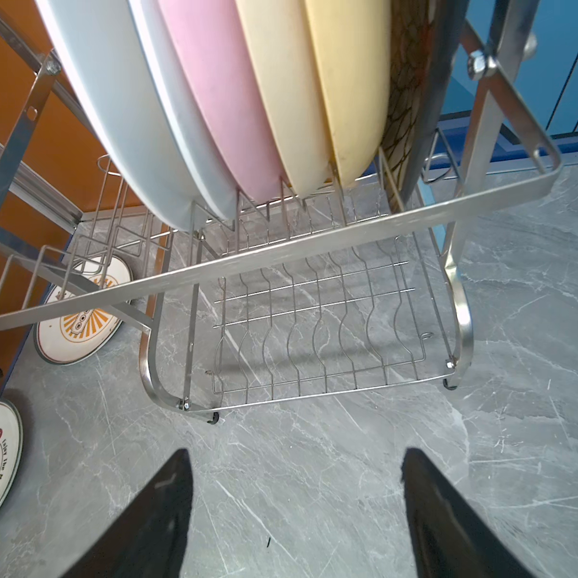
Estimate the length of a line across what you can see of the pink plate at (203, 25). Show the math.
Actual size ≈ 2.1 cm
Edges: (198, 105), (257, 86)
Size in pixels = √((257 − 198)² + (105 − 86)²) = 62 px
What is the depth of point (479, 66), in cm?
14.8
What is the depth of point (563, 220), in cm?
43.8
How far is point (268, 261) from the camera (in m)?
0.134
